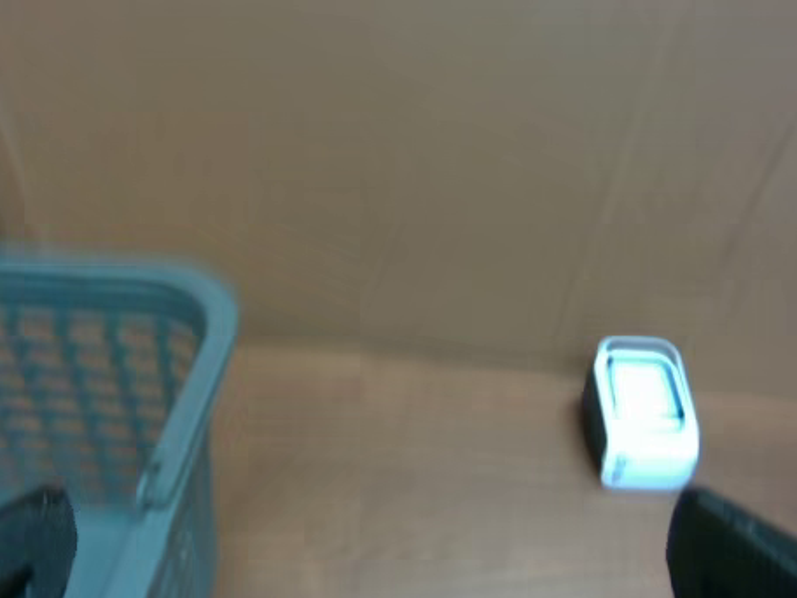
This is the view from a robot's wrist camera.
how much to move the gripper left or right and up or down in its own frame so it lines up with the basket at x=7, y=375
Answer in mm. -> left by 256 mm, down by 144 mm
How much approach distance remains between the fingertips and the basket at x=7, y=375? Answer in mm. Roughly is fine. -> 275 mm
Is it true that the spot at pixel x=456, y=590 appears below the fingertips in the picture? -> yes
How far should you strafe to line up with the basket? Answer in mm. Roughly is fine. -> left by 256 mm
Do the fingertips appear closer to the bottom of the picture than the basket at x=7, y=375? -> yes
